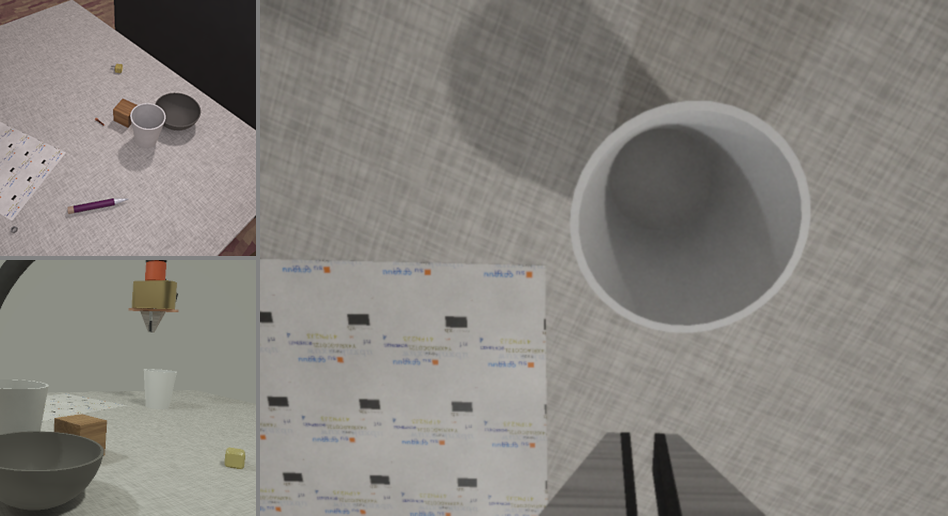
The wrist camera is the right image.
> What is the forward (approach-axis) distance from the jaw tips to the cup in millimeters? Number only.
182
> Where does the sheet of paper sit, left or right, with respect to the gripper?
left
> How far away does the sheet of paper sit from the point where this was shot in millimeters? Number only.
314
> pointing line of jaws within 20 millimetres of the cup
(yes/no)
no
